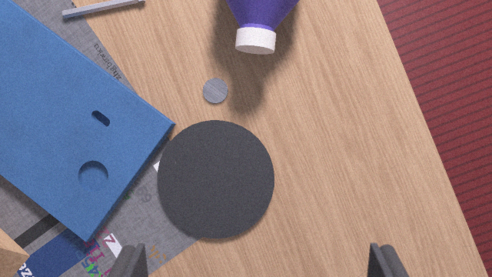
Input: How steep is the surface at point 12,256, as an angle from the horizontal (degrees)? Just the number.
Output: 47
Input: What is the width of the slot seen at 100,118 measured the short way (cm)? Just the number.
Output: 0.8
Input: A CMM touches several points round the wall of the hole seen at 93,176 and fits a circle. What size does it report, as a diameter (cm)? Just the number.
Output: 2.6
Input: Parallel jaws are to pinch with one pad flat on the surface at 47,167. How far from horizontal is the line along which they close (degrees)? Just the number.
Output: 90
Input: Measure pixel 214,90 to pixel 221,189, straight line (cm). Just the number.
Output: 8.4
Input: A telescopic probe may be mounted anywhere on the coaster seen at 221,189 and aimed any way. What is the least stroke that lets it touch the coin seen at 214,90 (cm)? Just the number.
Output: 1.4
